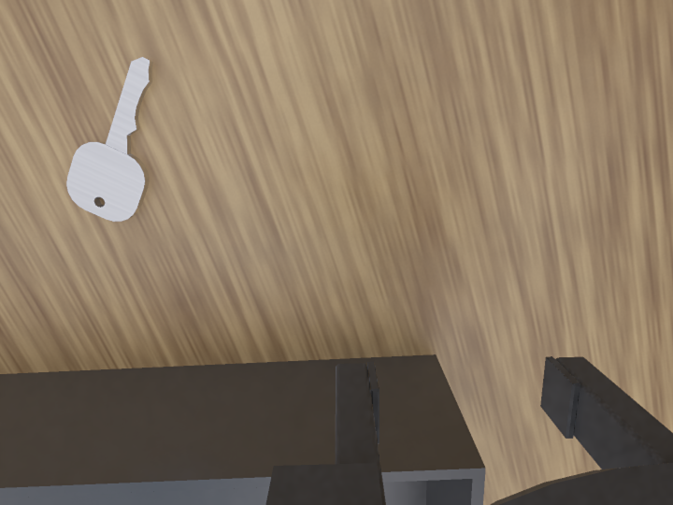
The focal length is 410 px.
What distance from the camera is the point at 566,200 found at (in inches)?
6.10

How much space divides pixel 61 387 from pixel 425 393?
0.476 ft

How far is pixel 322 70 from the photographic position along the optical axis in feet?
0.46

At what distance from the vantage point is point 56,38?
13.8cm

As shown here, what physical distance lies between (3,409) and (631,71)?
25.9 centimetres

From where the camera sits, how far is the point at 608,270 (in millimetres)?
163

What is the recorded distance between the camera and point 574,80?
0.468 feet

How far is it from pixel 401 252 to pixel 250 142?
0.07 m

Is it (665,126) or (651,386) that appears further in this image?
(651,386)

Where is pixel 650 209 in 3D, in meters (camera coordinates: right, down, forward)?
(0.120, -0.016, 0.156)

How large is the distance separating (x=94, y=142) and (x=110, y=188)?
0.02 metres

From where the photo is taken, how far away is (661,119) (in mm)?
146

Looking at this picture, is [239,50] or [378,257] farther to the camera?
[378,257]

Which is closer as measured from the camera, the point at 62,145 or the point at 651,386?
the point at 62,145

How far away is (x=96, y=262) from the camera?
0.531ft

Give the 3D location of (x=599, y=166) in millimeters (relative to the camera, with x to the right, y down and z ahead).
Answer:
(98, -32, 151)

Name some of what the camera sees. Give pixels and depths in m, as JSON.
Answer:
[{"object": "key", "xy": [114, 157], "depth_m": 0.146}]

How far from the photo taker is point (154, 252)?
0.16 m
